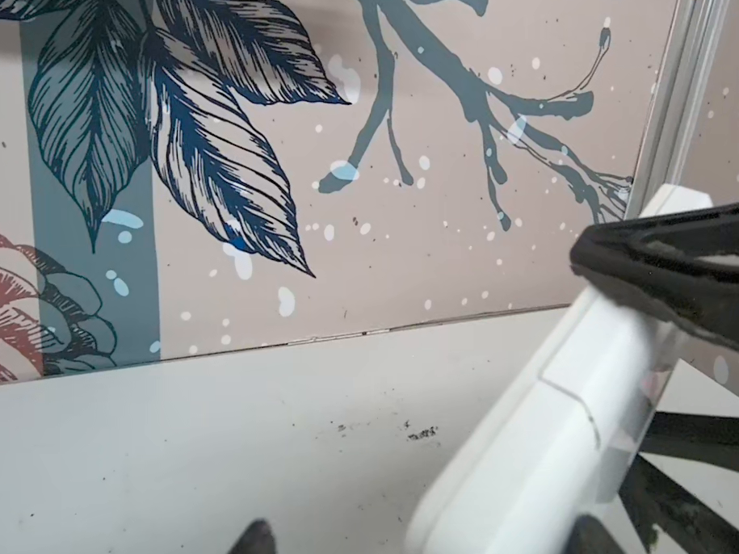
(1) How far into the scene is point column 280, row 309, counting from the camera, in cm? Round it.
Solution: 55 cm
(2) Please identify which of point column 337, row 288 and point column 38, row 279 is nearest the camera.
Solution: point column 38, row 279
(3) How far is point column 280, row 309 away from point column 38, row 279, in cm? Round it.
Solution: 20 cm
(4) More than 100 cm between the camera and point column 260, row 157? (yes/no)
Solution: no
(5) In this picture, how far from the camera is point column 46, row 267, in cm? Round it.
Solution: 46 cm
